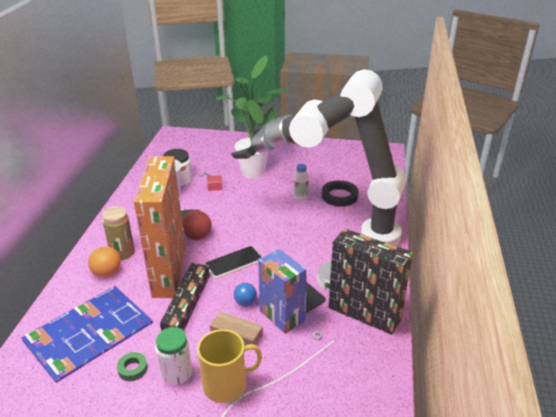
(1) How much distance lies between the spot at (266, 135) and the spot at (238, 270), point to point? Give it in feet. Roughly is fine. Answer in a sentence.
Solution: My estimate is 1 foot.
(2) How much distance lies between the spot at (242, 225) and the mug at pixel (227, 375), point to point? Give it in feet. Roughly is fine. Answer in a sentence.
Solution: My estimate is 2 feet.
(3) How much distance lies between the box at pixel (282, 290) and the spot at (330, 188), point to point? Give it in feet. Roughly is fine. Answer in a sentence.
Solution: My estimate is 2 feet.
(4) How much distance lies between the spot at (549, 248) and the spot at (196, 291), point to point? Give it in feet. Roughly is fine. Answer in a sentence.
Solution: My estimate is 6 feet.
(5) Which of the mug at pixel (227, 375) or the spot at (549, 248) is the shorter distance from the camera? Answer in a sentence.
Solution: The mug at pixel (227, 375) is closest.
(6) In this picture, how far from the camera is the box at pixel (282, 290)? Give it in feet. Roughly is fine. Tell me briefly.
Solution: 4 feet, roughly.
